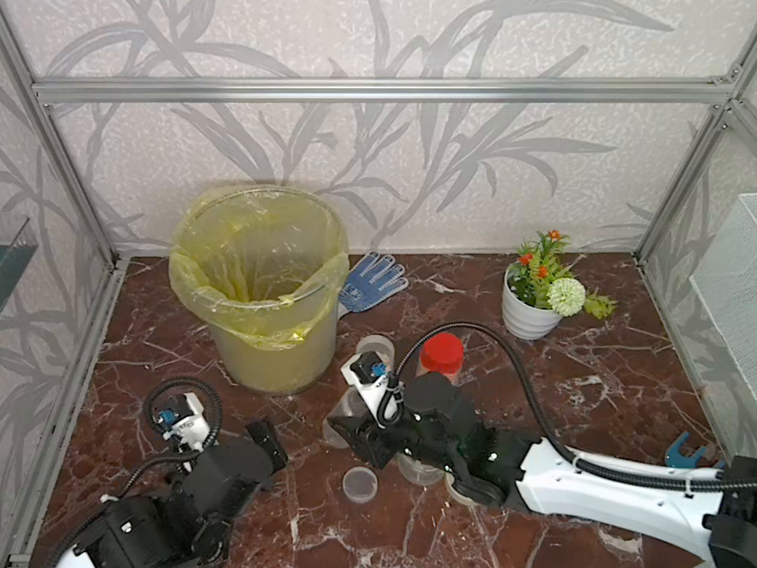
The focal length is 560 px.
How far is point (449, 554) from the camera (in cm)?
84.2
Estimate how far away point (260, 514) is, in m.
0.882
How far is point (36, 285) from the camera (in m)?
1.019
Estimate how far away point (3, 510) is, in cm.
91.4
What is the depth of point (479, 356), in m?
1.069
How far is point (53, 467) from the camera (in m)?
0.950
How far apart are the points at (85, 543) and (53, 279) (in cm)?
71.4
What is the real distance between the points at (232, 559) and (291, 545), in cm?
8.9
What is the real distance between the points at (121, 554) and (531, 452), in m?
0.406
